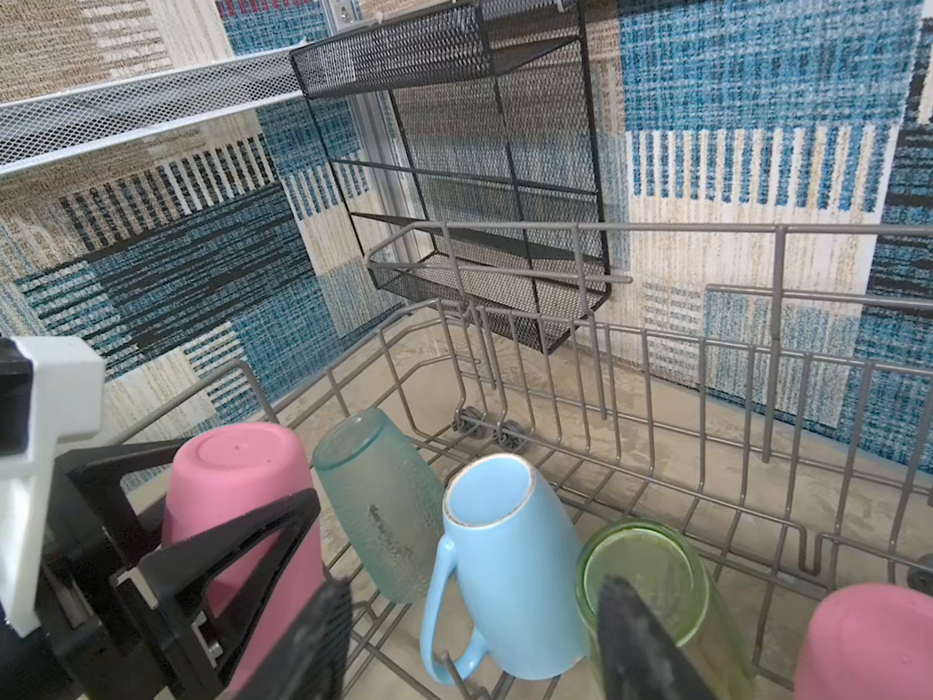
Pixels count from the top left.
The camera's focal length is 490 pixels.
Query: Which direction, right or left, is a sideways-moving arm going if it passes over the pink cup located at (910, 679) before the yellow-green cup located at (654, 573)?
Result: left
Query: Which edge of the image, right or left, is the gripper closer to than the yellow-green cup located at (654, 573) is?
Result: left
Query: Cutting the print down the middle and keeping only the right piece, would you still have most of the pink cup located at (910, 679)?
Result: yes
